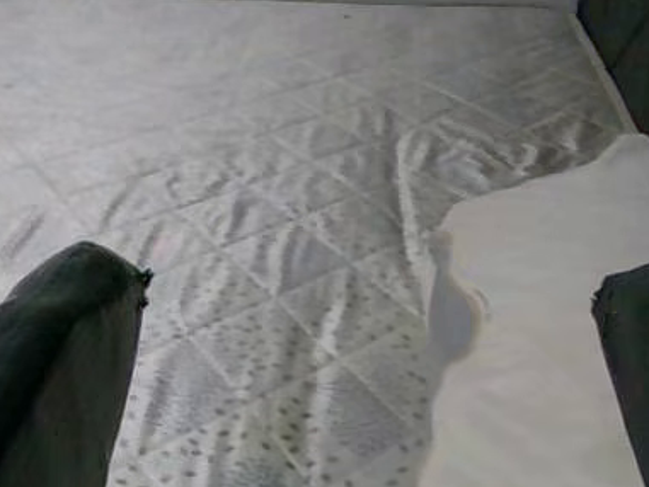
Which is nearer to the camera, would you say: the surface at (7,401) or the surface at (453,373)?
surface at (7,401)
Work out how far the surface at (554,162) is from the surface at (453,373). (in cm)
48.3
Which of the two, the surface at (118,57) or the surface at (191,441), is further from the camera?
surface at (118,57)
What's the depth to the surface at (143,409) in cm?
55.2
